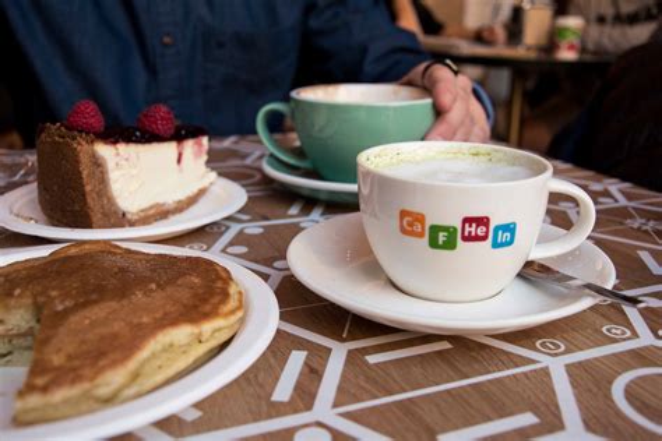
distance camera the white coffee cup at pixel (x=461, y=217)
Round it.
approx. 48 cm

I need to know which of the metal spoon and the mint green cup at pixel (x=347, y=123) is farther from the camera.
the mint green cup

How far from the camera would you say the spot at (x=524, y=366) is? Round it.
approx. 47 cm

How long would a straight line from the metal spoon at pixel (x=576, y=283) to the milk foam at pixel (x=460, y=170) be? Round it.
approx. 9 cm

